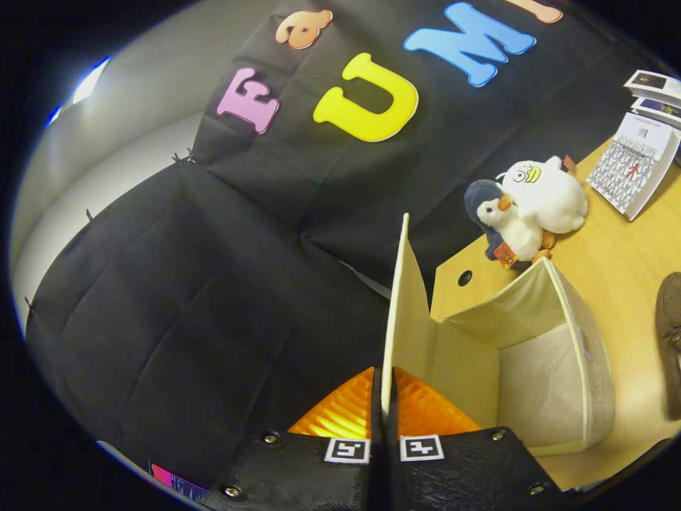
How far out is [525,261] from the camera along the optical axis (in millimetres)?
422

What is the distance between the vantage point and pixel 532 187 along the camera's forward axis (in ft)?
1.212

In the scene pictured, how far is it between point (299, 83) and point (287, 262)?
74.3cm

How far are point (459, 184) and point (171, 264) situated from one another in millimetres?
982

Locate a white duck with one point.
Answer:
(548, 192)

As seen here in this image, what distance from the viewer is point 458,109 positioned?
564 mm

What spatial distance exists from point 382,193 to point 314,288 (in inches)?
17.84

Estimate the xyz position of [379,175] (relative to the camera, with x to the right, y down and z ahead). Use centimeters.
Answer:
(11.8, -30.2, 79.7)

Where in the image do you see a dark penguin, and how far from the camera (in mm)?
(505, 223), 410 mm

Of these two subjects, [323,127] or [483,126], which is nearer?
[483,126]

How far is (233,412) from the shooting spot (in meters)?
0.562

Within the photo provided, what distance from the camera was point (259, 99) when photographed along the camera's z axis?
0.754 meters

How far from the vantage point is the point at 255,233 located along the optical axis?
0.945m

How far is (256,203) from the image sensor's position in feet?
3.369

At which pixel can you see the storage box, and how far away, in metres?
(564, 368), 0.221 metres

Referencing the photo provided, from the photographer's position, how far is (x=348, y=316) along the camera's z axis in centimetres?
91.6

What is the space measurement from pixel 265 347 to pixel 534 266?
75.0cm

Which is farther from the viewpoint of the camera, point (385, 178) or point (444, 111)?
point (385, 178)

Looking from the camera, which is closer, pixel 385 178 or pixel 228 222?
pixel 385 178

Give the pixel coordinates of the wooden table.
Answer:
(650,235)

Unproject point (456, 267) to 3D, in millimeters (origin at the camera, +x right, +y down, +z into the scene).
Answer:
(359, 41, 739)
